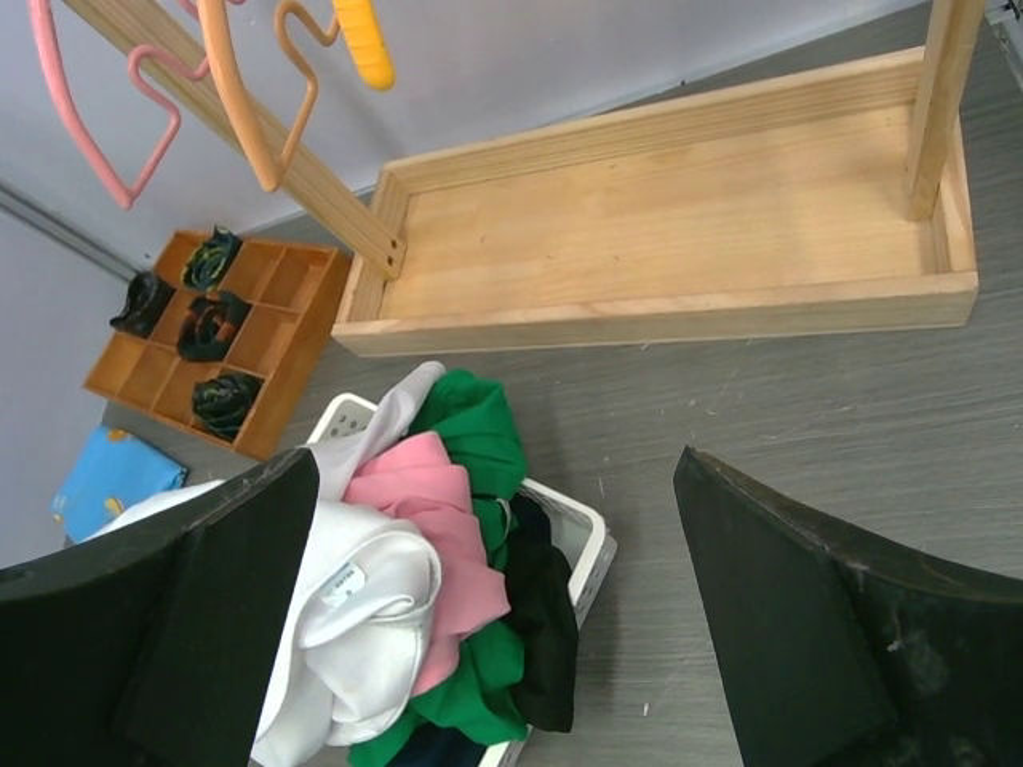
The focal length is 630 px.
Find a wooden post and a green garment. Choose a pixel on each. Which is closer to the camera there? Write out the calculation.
Wooden post: pixel (929, 112), depth ≈ 40.8 cm
Green garment: pixel (467, 411), depth ≈ 47.7 cm
Depths: 40.8 < 47.7
Closer: wooden post
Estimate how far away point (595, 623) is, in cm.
49.1
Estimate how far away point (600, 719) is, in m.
0.463
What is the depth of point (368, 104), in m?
0.741
